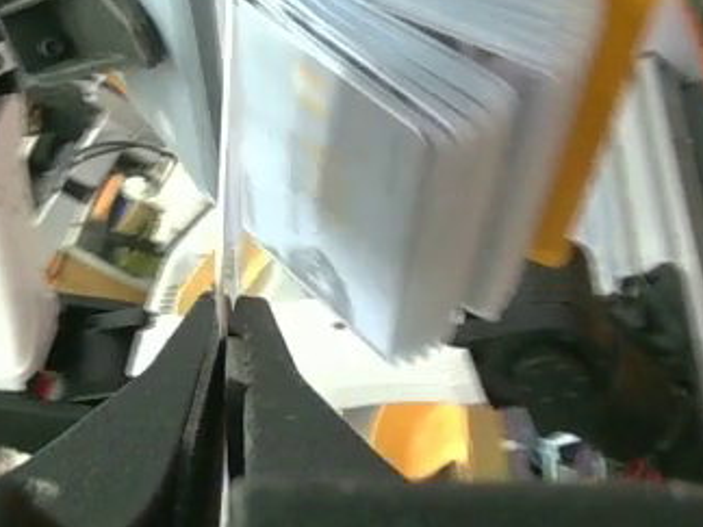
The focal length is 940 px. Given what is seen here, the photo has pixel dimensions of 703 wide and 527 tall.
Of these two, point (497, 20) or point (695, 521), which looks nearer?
point (695, 521)

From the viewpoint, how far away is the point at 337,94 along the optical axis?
177 millimetres

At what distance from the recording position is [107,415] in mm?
94

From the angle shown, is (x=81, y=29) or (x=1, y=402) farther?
(x=1, y=402)

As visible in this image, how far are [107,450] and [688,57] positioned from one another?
28.31 inches

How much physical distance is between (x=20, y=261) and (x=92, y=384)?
10.5 centimetres

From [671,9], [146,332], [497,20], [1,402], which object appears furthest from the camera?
[671,9]

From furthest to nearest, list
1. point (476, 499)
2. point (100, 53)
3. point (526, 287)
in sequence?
point (526, 287)
point (100, 53)
point (476, 499)

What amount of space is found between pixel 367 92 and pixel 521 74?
0.091 feet

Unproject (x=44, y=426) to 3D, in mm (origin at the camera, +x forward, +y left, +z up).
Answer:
(523, 174, -92)

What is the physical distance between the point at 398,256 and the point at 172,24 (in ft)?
0.233

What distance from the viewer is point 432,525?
0.034 metres

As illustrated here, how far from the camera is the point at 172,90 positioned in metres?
0.222

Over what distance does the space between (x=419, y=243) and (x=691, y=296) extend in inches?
17.39

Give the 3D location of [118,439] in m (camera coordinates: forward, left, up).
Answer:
(0.086, 0.022, -0.016)

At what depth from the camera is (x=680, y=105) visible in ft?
2.325

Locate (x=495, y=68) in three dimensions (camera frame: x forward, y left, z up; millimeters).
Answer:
(167, -25, 35)

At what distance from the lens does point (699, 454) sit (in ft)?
1.703

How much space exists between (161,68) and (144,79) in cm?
1.9

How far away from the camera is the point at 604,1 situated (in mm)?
162

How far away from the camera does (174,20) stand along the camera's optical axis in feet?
0.650

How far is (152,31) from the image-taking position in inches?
8.28

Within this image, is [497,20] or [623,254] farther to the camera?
[623,254]
